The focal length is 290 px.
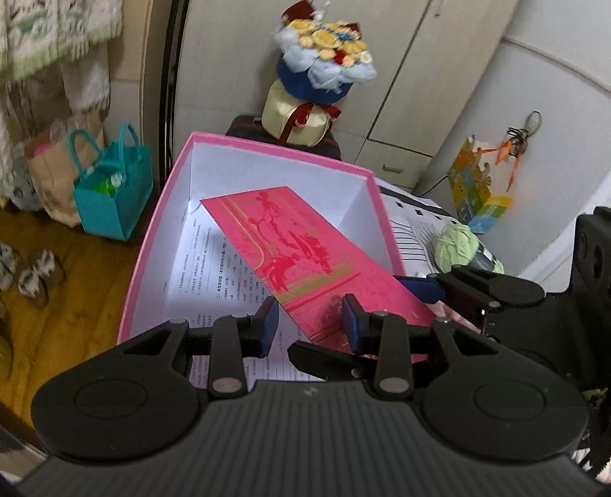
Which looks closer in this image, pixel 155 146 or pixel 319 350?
pixel 319 350

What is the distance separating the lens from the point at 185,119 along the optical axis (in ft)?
2.83

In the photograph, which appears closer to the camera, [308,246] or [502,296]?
[502,296]

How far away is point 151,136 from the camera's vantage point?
1042 mm

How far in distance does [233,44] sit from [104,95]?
53.9 cm

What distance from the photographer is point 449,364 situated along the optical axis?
0.06 m

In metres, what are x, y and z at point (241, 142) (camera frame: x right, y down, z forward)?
(-0.070, -0.097, 0.281)

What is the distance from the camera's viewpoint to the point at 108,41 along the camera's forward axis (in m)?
0.64

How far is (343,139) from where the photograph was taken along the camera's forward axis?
103.5 centimetres

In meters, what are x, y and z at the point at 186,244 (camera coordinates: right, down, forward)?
(-0.139, 0.010, 0.305)

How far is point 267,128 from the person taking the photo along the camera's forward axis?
2.545 feet

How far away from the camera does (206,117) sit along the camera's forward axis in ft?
2.87

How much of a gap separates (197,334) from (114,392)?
0.139 feet

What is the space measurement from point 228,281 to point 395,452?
27.3 centimetres

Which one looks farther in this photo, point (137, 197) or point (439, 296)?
point (137, 197)

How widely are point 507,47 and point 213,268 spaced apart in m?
1.25

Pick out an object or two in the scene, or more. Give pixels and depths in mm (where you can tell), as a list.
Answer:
- teal bag [111,191]
- pale green yarn ball [456,247]: 388 mm
- open pink box [160,214]: 204 mm
- bouquet [325,53]: 543 mm
- flat pink-red Lancome bag [301,260]: 188 mm

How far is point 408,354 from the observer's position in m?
0.07
